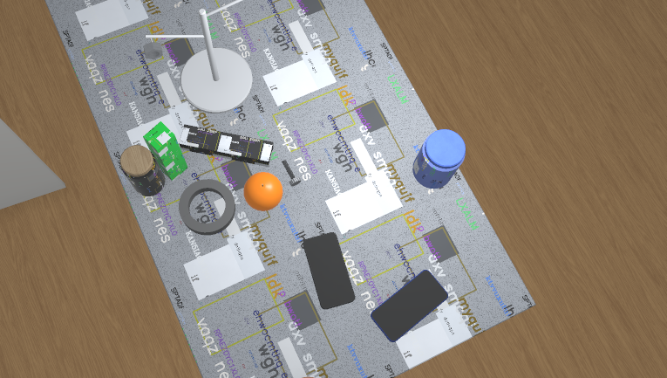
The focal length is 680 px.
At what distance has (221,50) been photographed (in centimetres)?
151.9

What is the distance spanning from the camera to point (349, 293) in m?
1.38

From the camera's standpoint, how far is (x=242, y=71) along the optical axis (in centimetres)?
150.6

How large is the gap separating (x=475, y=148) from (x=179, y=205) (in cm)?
134.9

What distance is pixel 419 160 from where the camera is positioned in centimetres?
139.4

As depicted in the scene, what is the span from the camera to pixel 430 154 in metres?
1.34

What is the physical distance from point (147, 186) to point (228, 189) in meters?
0.16

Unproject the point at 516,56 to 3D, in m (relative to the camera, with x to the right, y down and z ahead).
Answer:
(0.688, -0.498, 2.573)

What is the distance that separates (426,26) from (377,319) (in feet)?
5.01

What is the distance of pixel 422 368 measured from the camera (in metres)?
2.20

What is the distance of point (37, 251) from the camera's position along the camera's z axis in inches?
87.89

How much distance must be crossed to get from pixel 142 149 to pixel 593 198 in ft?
5.58

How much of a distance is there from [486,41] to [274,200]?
4.956 feet

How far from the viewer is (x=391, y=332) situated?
1359 millimetres

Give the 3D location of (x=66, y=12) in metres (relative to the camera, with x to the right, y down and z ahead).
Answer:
(-0.603, -0.398, 1.538)

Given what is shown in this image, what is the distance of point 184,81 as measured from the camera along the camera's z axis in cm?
149.0

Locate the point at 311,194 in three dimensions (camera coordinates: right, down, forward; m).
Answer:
(-0.046, 0.011, 1.445)

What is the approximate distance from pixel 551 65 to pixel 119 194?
1.64 meters
